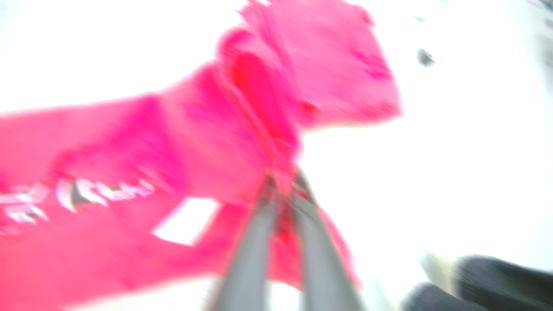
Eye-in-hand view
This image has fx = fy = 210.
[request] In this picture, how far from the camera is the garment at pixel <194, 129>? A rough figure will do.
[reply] Depth: 127 millimeters.
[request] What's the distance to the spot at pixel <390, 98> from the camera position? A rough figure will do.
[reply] It's about 211 millimeters away.
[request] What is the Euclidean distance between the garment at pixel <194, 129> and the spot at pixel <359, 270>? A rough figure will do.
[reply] That's roughly 223 millimeters.
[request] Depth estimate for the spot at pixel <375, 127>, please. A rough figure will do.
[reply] Roughly 255 millimeters from the viewpoint.
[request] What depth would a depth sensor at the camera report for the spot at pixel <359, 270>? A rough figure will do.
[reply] 229 millimeters from the camera.
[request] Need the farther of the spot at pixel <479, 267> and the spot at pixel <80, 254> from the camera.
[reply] I'd go with the spot at pixel <479, 267>.
